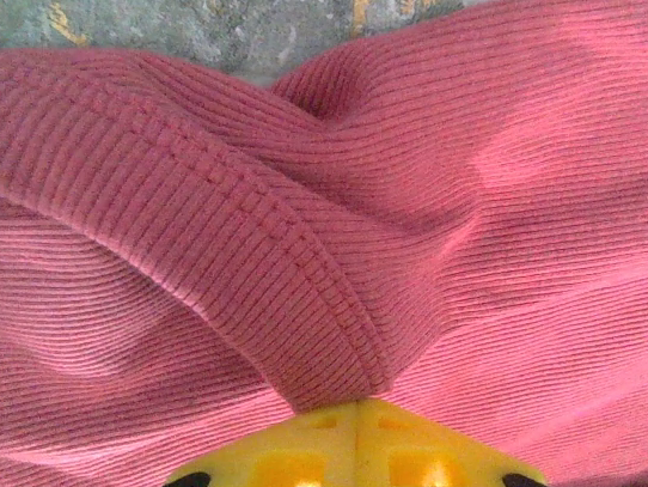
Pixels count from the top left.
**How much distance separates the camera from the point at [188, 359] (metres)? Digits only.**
0.10

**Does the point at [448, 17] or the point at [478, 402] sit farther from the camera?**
point at [478, 402]

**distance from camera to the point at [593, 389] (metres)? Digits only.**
0.12

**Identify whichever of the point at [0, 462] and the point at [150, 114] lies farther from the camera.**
point at [0, 462]

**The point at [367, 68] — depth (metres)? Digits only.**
0.08

